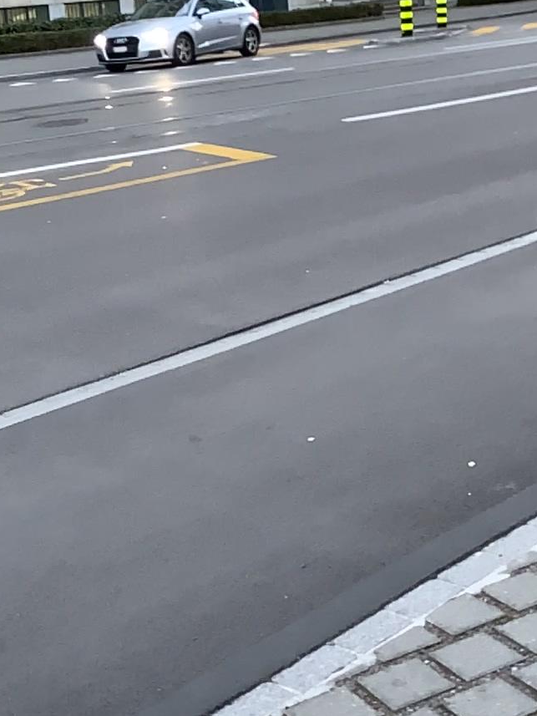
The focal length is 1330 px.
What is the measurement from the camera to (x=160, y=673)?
327 centimetres

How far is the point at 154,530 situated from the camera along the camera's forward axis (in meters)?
4.12

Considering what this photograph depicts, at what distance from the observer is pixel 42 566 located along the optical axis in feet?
13.0

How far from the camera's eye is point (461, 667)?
3.13m

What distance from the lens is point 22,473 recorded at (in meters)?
4.75

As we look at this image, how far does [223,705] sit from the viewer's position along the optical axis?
3.10 meters

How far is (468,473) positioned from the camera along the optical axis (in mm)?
4292

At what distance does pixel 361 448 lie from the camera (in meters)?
4.59
